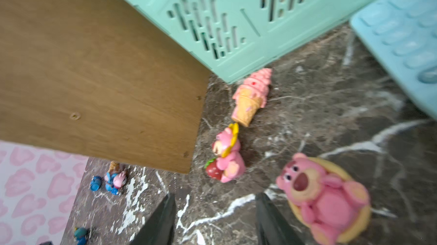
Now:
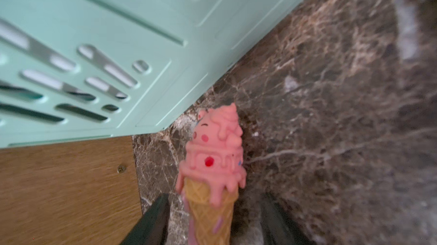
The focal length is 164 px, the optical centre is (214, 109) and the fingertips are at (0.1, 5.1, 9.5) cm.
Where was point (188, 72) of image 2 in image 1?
[257, 50]
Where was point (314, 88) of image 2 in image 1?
[308, 72]
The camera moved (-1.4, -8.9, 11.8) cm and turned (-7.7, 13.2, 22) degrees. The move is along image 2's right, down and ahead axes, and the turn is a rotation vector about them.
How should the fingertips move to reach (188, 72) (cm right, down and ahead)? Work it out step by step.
Same point in image 1: (257, 50)
Lens distortion: small, but non-square pixels can throw off triangulation
Depth by eye ≈ 9.2 cm
Right of the camera = (x - centre x) · depth / focal length = (188 - 214) · 9.2 / 164 = -1.5 cm
Down from the camera = (y - centre y) · depth / focal length = (72 - 109) · 9.2 / 164 = -2.1 cm
From the fingertips = (right, down, depth) - fingertips = (-1.5, -2.1, 9.2) - (0.1, 5.1, 9.5) = (-1.6, -7.2, -0.3) cm
If I closed now, would that point be between the fingertips? no
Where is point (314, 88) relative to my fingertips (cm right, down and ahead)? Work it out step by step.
Same point in image 1: (308, 72)
Lens distortion: small
Corrected for the turn = (308, 72) rotated by (7.7, -13.2, -22) degrees = (244, 28)
Disparity in x = 244 - 314 = -70 px
Pixels from centre = 244 - 214 = 30 px
Depth = (focal length · move right - pixels from centre · move ahead) / disparity = (164 · (-1.4) - 30 · 11.8) / (-70) = (-229.6 - 354) / (-70) = -583.6 / (-70) = 8.3 cm
Right of the camera = (x - centre x) · depth / focal length = (314 - 214) · 8.3 / 164 = 5.1 cm
Down from the camera = (y - centre y) · depth / focal length = (88 - 109) · 8.3 / 164 = -1.1 cm
From the fingertips = (right, down, depth) - fingertips = (5.1, -1.1, 8.3) - (0.1, 5.1, 9.5) = (5.0, -6.2, -1.2) cm
If I closed now, would that point be between the fingertips? no
